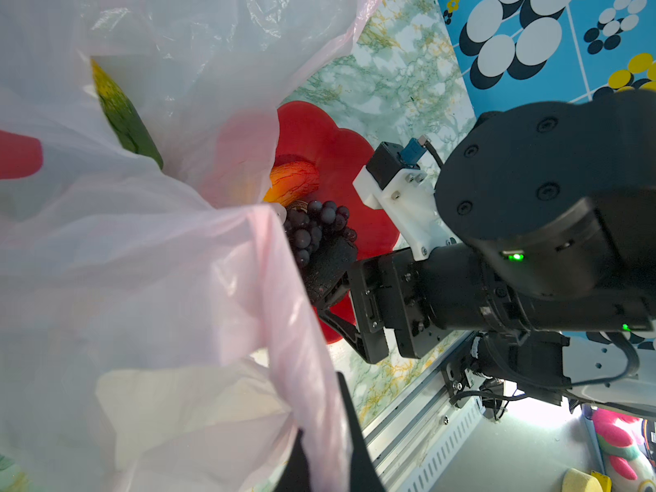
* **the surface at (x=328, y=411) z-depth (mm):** 77
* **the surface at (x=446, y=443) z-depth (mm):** 446
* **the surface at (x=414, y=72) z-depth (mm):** 536
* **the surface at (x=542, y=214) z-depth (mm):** 92
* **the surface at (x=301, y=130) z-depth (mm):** 330
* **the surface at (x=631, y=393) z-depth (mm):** 307
